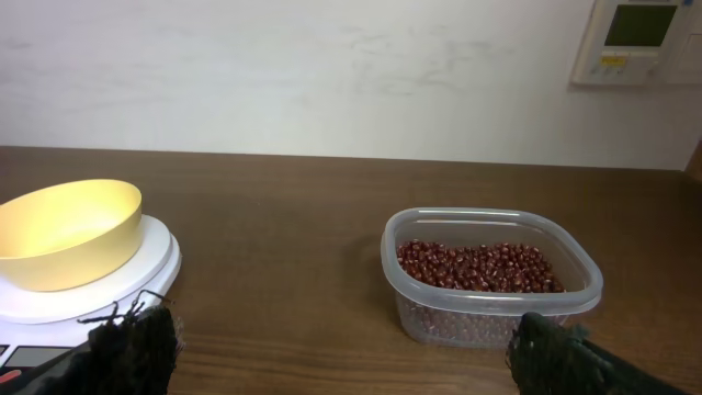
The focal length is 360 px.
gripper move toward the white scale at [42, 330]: left by 23 cm, down by 13 cm and forward by 13 cm
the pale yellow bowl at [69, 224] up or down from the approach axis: down
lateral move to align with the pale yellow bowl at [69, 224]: left by 27 cm
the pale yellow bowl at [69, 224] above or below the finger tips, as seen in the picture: above
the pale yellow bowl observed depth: 34 cm
